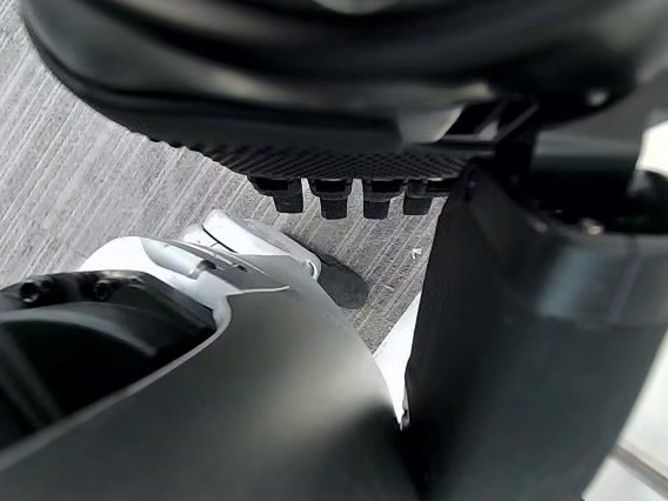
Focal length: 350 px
the surface at (446, 436) depth from viewpoint = 0.060 m.
depth reading for the surface at (434, 420) = 0.064 m.
the surface at (369, 208)/the surface at (52, 231) farther from lens = The surface at (52, 231).
the surface at (133, 191) z distance from camera = 0.594 m.
the surface at (379, 168) camera depth = 0.078 m.
distance camera to the surface at (256, 162) = 0.083 m.
